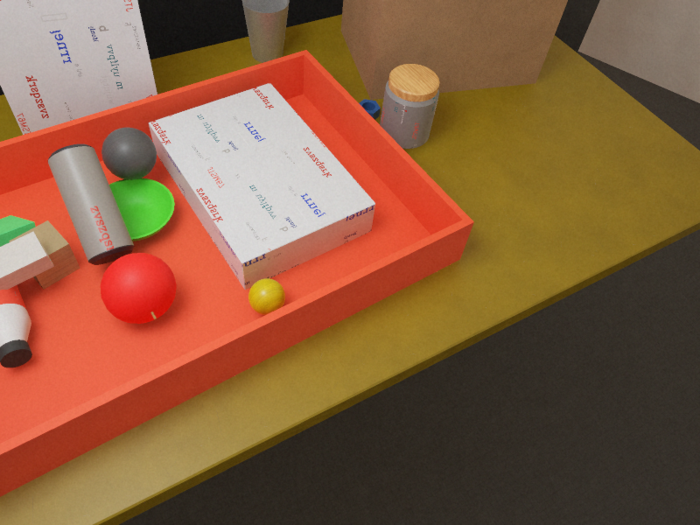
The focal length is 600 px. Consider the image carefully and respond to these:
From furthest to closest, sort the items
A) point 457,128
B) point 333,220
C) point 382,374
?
point 457,128
point 333,220
point 382,374

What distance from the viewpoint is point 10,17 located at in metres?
0.71

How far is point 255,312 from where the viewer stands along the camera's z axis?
2.338ft

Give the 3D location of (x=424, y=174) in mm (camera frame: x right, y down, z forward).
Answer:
(97, -114, 775)

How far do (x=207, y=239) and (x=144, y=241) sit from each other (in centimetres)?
7.9

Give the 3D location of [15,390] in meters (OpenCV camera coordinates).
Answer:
(-0.353, 0.135, 0.631)

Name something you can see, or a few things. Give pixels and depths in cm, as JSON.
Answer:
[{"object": "bowl", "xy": [143, 206], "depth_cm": 79.3}, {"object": "ball", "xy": [266, 296], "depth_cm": 68.1}, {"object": "cup", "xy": [266, 27], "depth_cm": 95.3}, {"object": "can", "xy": [90, 204], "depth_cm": 67.6}]

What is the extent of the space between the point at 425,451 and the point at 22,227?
119.0 cm

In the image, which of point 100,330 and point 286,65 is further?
point 286,65

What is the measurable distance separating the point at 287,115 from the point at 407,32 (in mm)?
225

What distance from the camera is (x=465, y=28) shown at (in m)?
0.92

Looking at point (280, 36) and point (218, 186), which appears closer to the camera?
point (218, 186)

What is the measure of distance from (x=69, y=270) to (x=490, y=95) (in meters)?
0.71

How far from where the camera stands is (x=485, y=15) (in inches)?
35.63

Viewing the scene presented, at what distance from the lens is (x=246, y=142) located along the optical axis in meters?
0.81

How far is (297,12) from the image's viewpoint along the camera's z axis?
1.30 m

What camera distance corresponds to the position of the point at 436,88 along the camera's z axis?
2.764 feet

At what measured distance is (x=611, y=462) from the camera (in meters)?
1.61
